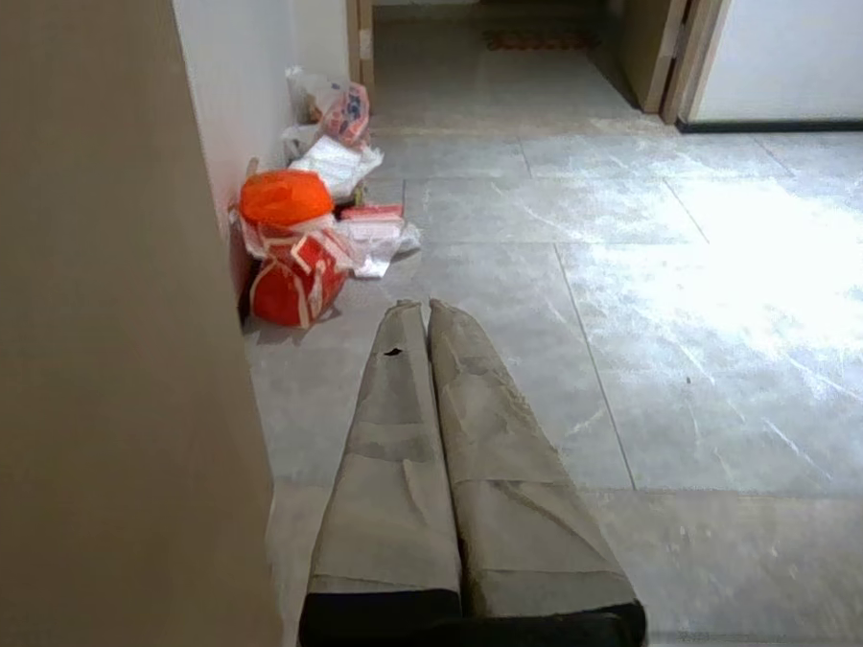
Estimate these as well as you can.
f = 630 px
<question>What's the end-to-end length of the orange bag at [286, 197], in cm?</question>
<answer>approximately 18 cm</answer>
